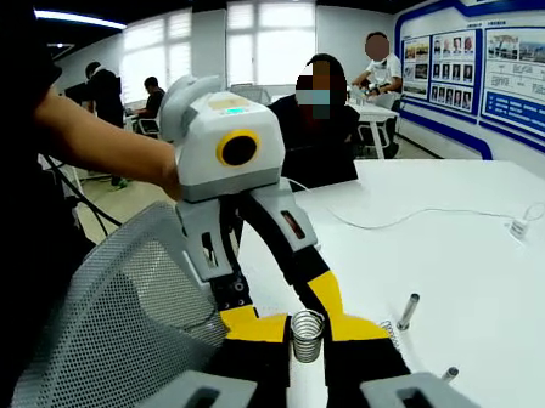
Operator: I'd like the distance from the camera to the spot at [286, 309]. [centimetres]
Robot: 32.0 centimetres
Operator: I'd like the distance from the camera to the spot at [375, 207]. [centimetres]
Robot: 54.4 centimetres
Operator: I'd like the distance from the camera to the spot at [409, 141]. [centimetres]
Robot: 390.0 centimetres
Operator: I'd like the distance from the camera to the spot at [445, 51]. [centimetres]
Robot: 234.3 centimetres
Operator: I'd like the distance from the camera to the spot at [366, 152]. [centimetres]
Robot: 242.3 centimetres
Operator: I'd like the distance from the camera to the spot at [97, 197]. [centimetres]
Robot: 266.8 centimetres
